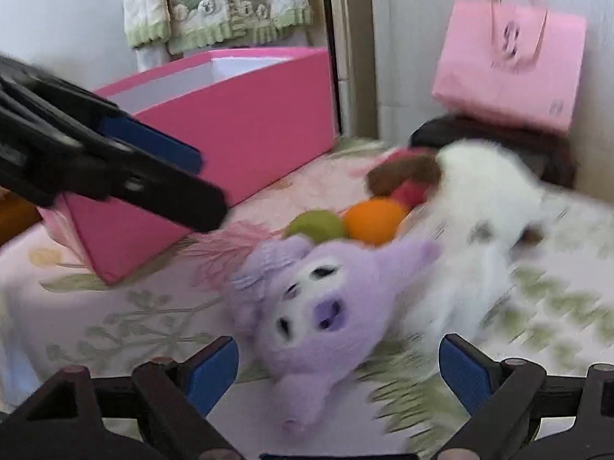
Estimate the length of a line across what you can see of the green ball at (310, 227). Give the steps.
Physical size ≈ 3.8 cm
Edges: (282, 234), (342, 221)
Apparent size = √((342 - 282)² + (234 - 221)²) = 61 px
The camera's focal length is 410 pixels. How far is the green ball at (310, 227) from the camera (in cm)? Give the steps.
Depth = focal length × physical size / apparent size = 410 × 3.8 / 61 = 25.5 cm
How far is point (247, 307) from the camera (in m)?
0.20
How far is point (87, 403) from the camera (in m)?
0.07
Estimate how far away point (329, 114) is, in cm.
40.3
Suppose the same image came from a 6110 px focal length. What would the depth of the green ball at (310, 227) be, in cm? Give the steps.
Depth = focal length × physical size / apparent size = 6110 × 3.8 / 61 = 380.6 cm
